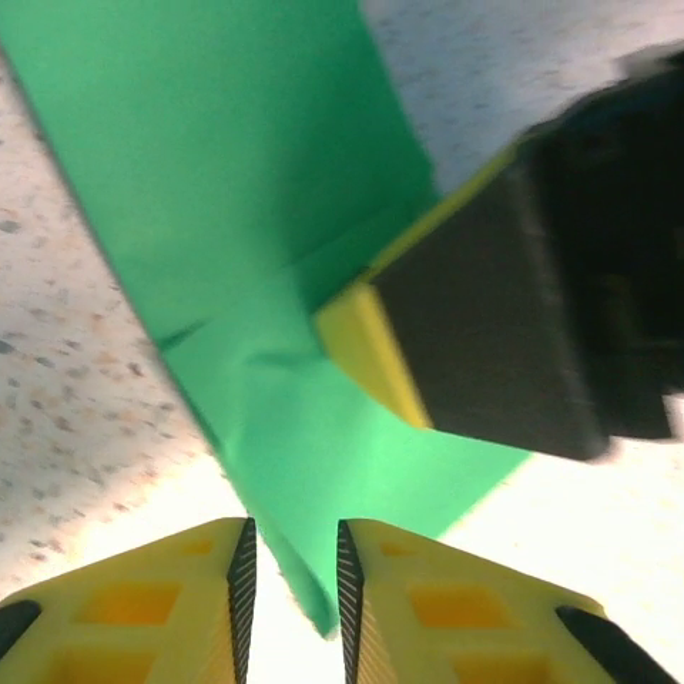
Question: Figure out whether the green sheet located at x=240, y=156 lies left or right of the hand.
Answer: left

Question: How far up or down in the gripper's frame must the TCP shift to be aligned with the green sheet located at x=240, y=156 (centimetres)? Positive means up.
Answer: 5.1

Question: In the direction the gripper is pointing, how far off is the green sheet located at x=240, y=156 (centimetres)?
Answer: 7.9

